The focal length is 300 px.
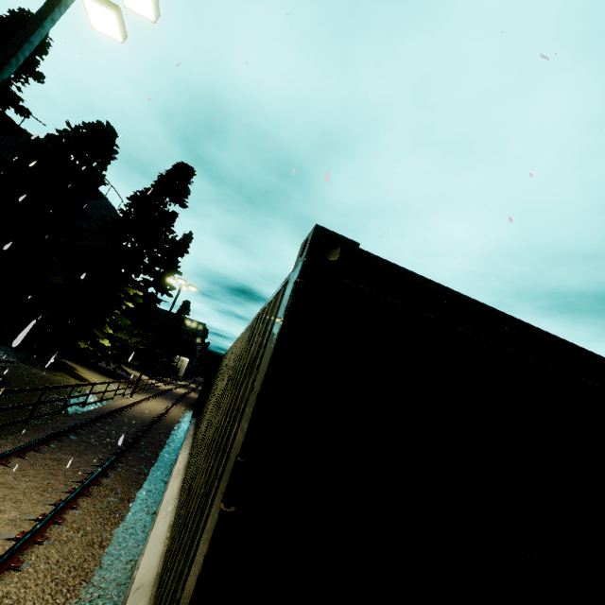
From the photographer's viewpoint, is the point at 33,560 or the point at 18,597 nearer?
the point at 18,597

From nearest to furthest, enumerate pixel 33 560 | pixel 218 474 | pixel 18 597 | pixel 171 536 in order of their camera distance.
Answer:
pixel 218 474, pixel 171 536, pixel 18 597, pixel 33 560

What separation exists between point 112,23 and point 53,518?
33.3 ft

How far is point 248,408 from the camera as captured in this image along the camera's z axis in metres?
1.22

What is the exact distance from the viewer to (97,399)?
18438mm

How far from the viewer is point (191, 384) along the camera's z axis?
71.3 meters

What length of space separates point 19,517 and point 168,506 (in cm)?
389

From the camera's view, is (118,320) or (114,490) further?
(118,320)

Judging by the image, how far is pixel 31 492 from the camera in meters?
6.49

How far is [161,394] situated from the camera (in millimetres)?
31094

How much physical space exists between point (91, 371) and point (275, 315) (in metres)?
30.8

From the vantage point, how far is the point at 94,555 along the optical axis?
17.4ft

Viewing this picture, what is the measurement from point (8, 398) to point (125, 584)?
10867mm

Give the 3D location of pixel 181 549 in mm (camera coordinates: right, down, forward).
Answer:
(-772, 1583, 1937)

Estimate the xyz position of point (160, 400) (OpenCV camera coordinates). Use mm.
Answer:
(-12713, 8743, 27031)

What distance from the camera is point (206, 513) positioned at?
155cm

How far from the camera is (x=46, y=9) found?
5223 mm

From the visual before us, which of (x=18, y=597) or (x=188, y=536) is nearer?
(x=188, y=536)

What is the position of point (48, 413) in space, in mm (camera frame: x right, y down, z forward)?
(-10292, 4504, 12266)

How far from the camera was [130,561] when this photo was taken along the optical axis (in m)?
5.34

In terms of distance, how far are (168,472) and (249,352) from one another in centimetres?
1013

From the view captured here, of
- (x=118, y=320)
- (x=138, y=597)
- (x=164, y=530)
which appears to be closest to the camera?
(x=138, y=597)

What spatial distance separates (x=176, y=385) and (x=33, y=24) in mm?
54718
